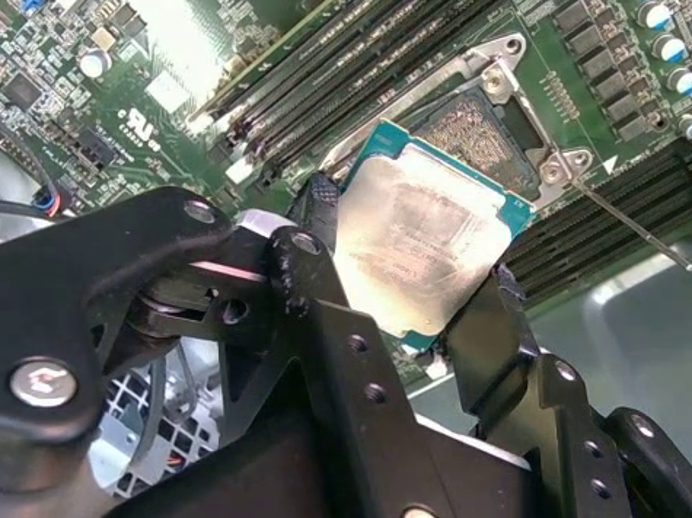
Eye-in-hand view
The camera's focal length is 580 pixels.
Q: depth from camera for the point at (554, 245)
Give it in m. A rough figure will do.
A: Approximately 0.26 m.
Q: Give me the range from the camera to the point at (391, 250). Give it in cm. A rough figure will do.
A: Looks like 14 cm.
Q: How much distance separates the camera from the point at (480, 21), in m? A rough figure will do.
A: Looks like 0.21 m.
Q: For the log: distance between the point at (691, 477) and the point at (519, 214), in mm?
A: It's about 69 mm.
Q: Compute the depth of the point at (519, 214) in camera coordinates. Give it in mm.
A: About 142 mm from the camera.
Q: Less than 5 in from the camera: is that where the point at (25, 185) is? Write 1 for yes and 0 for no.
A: 0
